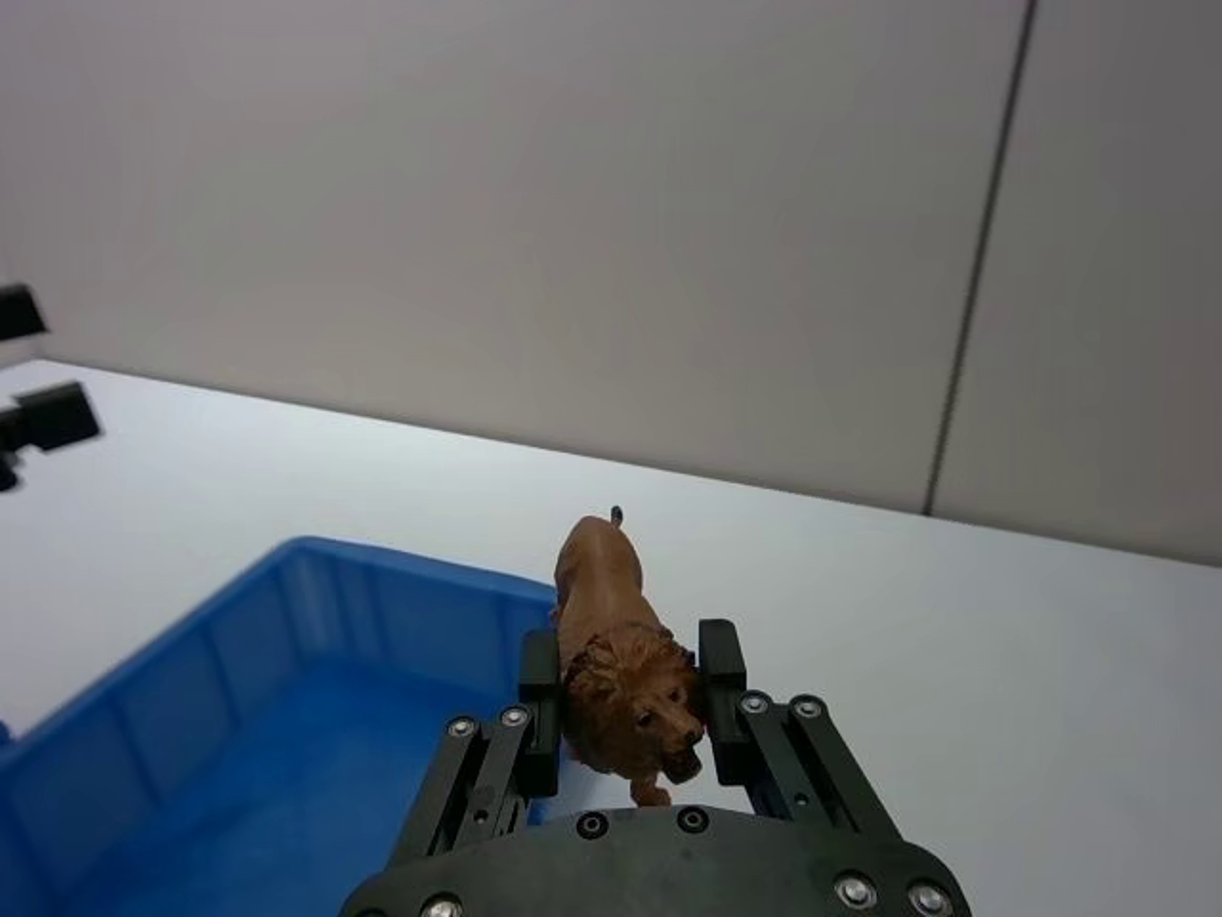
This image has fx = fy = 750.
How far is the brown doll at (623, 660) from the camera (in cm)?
15.2
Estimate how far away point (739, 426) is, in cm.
56.7
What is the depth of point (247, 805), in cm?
32.3
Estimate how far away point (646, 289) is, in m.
0.54
